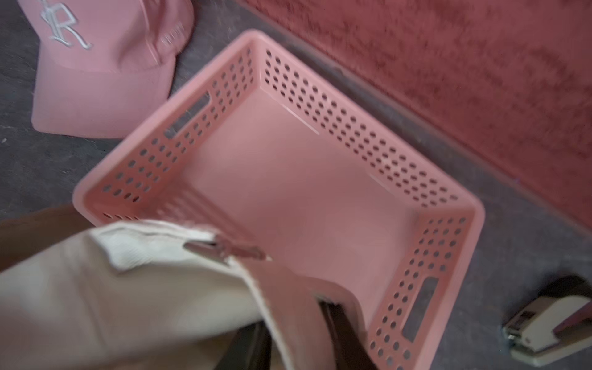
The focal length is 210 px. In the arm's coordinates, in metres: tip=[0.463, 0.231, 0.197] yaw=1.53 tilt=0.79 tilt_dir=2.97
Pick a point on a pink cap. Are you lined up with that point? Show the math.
Pink cap: at (112, 44)
Going straight down, the gripper lands at: (275, 270)
Gap right in the image ≈ -0.205 m
Gap up in the image ≈ 0.236 m
Image right, in the arm's axes = (cos(yaw), sin(yaw)) = (cos(1.53), sin(1.53)) = (0.041, 0.999)
Image up, in the arm's axes = (-sin(yaw), cos(yaw)) = (-0.999, 0.041)
Move = gap right × image right + gap up × image up = -0.205 × (0.041, 0.999) + 0.236 × (-0.999, 0.041) = (-0.244, -0.195) m
Target = tip + move = (0.463, 0.231) + (-0.244, -0.195) = (0.219, 0.036) m
Length of the move = √((-0.244)² + (-0.195)²) = 0.312 m
Lined up (within 0.02 m)? 0.312 ≥ 0.02, so no
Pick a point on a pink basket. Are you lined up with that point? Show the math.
Pink basket: at (280, 165)
Going straight down, the gripper lands at: (275, 270)
Gap right in the image ≈ 0.003 m
Gap up in the image ≈ 0.130 m
Image right, in the arm's axes = (cos(yaw), sin(yaw)) = (cos(1.53), sin(1.53)) = (0.041, 0.999)
Image up, in the arm's axes = (-sin(yaw), cos(yaw)) = (-0.999, 0.041)
Move = gap right × image right + gap up × image up = 0.003 × (0.041, 0.999) + 0.130 × (-0.999, 0.041) = (-0.130, 0.008) m
Target = tip + move = (0.463, 0.231) + (-0.130, 0.008) = (0.333, 0.239) m
Length of the move = √((-0.130)² + 0.008²) = 0.130 m
Lined up (within 0.02 m)? 0.130 ≥ 0.02, so no
